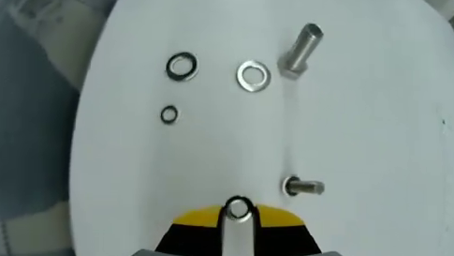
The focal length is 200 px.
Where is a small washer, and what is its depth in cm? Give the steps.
Position in the image: (251, 64)
Edge pixels: (241, 64), (264, 87)
Span in pixels = sqrt((264 - 241)^2 + (87 - 64)^2) = 33 px
Real span ≈ 3.5 cm
Distance from the camera = focal length * real span / span in pixels = 200 * 3.5 / 33 = 21.2 cm
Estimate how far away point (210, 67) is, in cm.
20.2
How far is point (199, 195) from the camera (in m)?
0.167
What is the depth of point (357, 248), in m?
0.157
